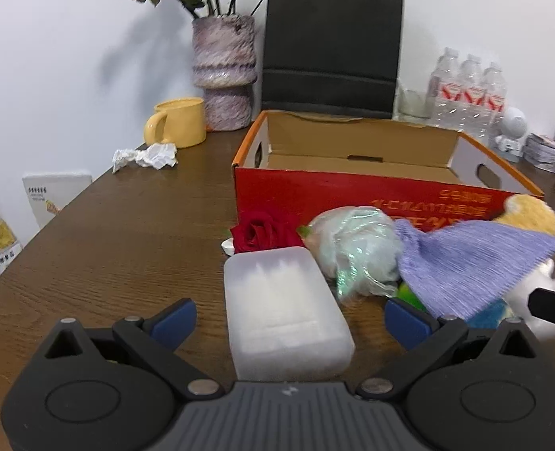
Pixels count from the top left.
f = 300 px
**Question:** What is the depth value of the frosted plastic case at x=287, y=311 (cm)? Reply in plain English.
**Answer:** Roughly 15.7 cm.

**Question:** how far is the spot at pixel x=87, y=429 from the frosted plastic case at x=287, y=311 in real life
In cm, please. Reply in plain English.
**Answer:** Just about 12.6 cm.

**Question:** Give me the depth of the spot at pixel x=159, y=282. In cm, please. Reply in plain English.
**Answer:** 23.1 cm, roughly.

